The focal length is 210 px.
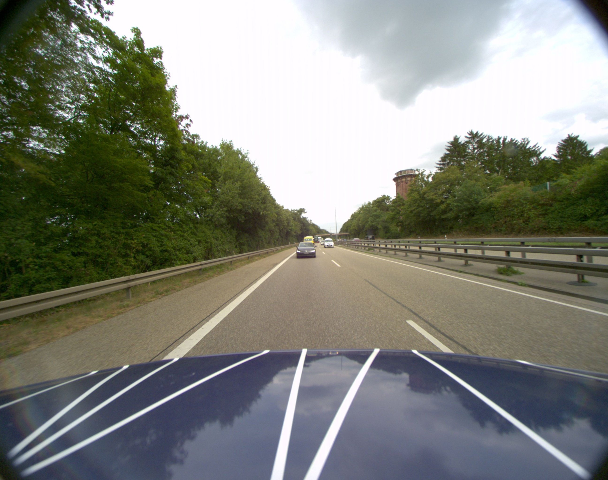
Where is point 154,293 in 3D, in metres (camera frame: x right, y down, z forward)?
(-4.86, 1.66, 6.91)

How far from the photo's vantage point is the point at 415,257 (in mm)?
14773

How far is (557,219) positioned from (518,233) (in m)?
4.60

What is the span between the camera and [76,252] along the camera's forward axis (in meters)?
7.73

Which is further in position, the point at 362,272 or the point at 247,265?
the point at 247,265

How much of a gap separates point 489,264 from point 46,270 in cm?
1491

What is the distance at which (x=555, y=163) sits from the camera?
154ft

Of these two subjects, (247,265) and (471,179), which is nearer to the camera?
(247,265)

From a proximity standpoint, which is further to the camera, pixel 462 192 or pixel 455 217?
pixel 455 217

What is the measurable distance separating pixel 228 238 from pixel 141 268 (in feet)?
33.5

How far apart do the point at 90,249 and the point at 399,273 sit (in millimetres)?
12247

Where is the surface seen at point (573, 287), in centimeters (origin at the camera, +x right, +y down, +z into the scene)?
(706, 119, 562)

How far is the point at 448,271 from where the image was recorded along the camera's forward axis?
9555 millimetres

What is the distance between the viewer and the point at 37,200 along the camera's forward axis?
636 centimetres

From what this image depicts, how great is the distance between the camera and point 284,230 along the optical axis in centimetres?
5583

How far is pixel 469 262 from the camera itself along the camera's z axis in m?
9.01

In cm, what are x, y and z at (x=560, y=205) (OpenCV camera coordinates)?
(2464, -353, 2058)

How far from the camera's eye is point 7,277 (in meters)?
6.30

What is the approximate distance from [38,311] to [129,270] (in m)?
5.97

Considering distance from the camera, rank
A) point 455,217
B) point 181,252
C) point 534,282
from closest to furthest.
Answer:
point 534,282 → point 181,252 → point 455,217

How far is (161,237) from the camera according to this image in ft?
36.3

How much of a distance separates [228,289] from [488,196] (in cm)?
3528

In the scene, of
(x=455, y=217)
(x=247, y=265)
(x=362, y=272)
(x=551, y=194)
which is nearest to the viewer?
(x=362, y=272)
